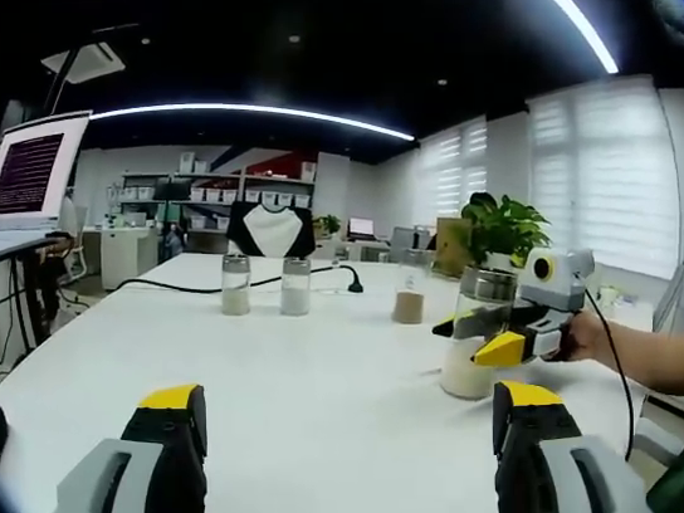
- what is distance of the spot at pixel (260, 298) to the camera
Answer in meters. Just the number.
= 0.48
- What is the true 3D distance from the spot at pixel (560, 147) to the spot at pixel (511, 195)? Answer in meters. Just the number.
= 0.82
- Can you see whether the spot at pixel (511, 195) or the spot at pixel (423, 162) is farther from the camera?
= spot at pixel (423, 162)
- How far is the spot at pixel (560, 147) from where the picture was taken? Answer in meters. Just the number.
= 1.76
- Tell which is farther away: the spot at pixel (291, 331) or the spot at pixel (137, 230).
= spot at pixel (137, 230)
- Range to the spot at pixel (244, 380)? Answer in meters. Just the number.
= 0.21
